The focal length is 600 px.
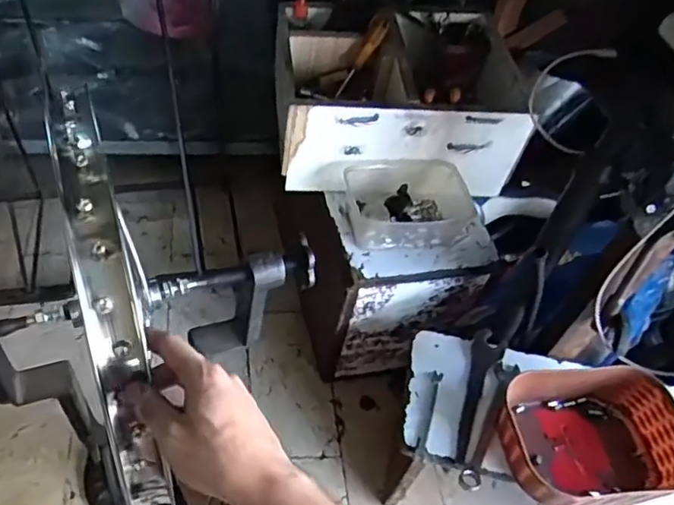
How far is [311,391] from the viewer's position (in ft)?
3.525

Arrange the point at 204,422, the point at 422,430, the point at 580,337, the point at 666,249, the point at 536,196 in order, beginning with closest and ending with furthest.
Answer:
1. the point at 204,422
2. the point at 666,249
3. the point at 422,430
4. the point at 580,337
5. the point at 536,196

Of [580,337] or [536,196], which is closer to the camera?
[580,337]

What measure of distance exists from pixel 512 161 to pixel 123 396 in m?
0.743

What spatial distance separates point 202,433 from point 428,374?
1.766 ft

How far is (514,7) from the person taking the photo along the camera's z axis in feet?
3.599

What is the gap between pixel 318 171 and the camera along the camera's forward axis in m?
0.933

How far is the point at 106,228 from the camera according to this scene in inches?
15.86

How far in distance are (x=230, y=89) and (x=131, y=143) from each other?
0.234 metres

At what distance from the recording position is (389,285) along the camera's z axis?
2.950 feet

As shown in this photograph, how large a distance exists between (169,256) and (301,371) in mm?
371

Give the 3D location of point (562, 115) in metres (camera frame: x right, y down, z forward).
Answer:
(0.390, -0.237, 1.155)

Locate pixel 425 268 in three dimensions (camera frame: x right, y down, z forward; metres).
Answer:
(0.126, 0.025, 0.904)

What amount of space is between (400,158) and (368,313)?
0.782ft

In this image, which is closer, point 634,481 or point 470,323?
point 634,481

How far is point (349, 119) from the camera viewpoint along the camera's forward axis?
2.872 ft

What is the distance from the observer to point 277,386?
107.5cm

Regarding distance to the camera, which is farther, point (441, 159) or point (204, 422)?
point (441, 159)

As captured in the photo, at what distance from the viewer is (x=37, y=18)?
1.275 metres

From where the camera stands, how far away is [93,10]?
4.264 feet

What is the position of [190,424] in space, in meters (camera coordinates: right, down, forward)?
(-0.090, 0.106, 0.353)

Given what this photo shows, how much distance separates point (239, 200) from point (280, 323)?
280 millimetres

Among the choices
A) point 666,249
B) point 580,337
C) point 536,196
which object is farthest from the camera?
point 536,196
